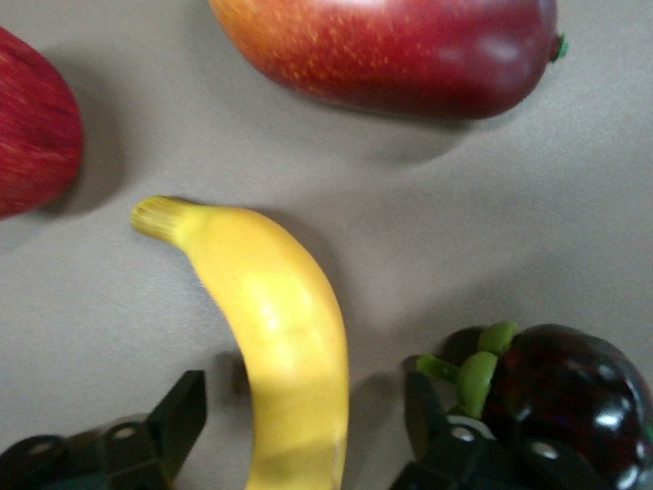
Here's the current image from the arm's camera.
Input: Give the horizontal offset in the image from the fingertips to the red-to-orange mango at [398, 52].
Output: 0.030 metres right
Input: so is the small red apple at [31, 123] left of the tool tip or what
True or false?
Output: True
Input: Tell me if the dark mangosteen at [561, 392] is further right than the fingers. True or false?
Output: True
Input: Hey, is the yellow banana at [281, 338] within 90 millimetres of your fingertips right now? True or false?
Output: True
